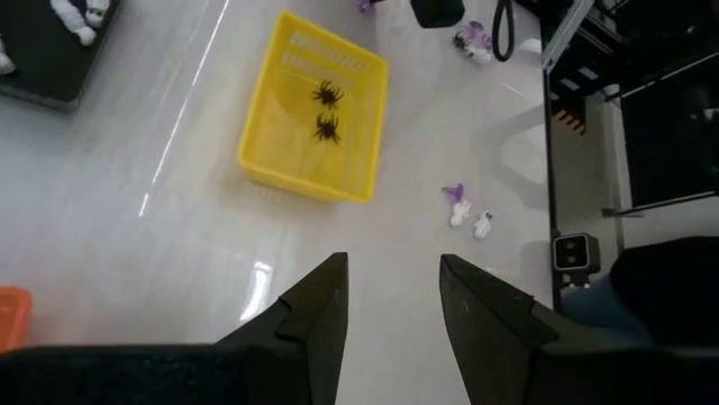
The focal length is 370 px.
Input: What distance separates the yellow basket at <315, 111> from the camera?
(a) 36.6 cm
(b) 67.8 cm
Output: (a)
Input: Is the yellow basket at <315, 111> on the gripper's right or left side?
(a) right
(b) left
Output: (b)
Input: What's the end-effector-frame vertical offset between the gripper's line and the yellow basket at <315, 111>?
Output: up by 2.0 cm
